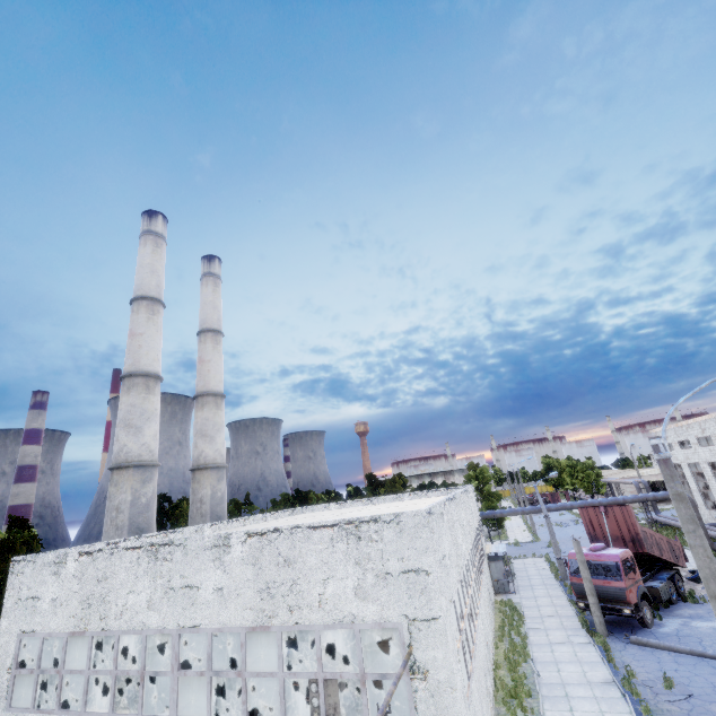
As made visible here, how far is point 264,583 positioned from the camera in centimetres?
1169

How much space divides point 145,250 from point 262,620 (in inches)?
1112

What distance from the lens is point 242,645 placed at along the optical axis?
11397 mm

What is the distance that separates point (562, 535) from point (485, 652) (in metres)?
39.2

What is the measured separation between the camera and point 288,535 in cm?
1187

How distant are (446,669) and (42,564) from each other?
16.6m

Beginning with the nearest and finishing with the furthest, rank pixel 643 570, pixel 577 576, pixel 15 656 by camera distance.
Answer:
1. pixel 15 656
2. pixel 577 576
3. pixel 643 570

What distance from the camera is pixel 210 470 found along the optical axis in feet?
96.0

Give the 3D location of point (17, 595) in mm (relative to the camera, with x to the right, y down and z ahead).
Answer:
(-14242, 9970, 15065)

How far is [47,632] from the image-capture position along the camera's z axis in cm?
1405

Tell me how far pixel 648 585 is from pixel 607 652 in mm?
7003

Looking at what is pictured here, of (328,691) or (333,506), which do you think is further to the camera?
(333,506)

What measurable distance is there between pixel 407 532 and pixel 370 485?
3410 centimetres

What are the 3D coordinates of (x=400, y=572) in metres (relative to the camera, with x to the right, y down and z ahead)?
(1.22, 6.21, 10.44)

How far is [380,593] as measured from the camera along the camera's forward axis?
1046 centimetres

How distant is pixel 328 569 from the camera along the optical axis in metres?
11.1

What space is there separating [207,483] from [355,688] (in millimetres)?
18266

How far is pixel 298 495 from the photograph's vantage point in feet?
170

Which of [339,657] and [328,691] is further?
[339,657]

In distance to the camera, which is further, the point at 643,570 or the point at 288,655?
the point at 643,570

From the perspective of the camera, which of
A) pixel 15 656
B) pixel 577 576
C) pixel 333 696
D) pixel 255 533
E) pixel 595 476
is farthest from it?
pixel 595 476

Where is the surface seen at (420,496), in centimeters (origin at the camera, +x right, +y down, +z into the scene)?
(612, 1366, 3544)

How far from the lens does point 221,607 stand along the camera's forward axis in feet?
39.2
